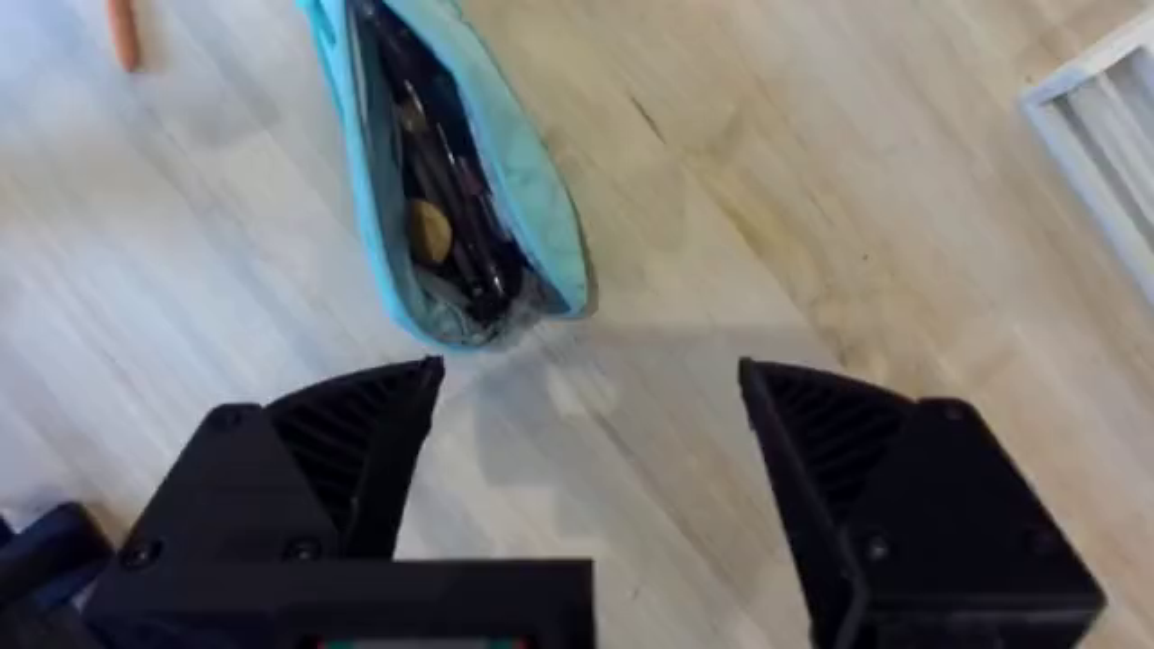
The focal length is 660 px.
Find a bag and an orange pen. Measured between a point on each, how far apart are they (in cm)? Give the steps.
Bag: at (451, 181), depth ≈ 35.4 cm
Orange pen: at (123, 33), depth ≈ 38.3 cm
Offset across the image ≈ 21.7 cm
Depth offset = 38.3 - 35.4 = 2.9 cm
Distance = sqrt(offset across the image^2 + depth offset^2) = sqrt(21.7^2 + 2.9^2) = 21.9 cm
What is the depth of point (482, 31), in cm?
39.0
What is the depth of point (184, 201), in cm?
38.9
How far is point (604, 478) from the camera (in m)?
0.392
